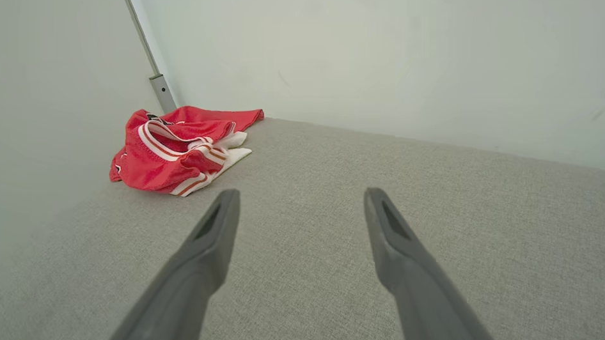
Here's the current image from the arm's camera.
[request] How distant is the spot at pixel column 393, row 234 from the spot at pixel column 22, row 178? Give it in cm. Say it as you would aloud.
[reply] One hundred four centimetres.
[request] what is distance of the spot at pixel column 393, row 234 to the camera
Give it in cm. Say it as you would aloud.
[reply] Nine centimetres.
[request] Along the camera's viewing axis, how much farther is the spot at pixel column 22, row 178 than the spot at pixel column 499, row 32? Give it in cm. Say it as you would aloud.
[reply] Thirty-nine centimetres.
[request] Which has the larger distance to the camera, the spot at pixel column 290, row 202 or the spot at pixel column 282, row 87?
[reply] The spot at pixel column 282, row 87.
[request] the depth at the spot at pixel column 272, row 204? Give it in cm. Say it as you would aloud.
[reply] Thirty-three centimetres.
